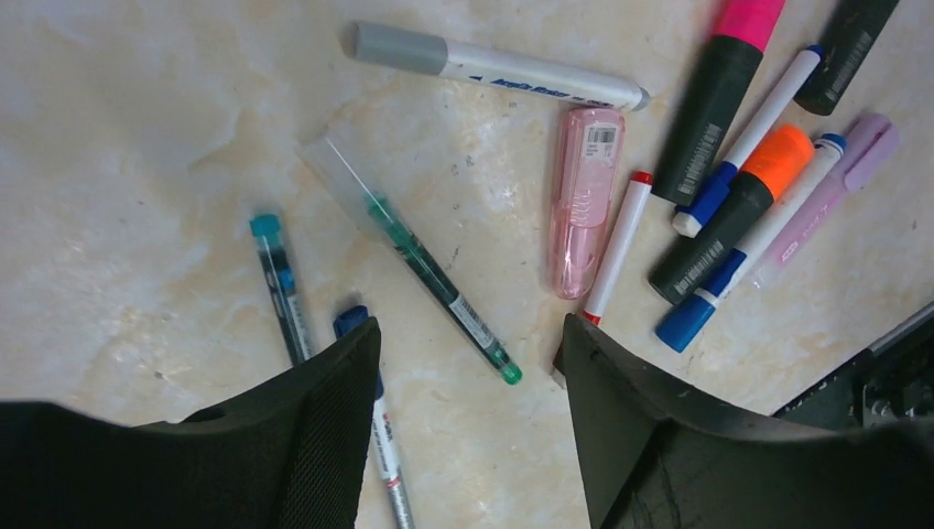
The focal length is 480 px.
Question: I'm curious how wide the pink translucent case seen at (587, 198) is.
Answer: 1.0 inches

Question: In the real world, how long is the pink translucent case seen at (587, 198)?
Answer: 3.3 inches

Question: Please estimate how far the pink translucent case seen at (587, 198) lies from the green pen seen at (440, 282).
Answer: 2.8 inches

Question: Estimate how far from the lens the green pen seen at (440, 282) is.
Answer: 7.7 inches

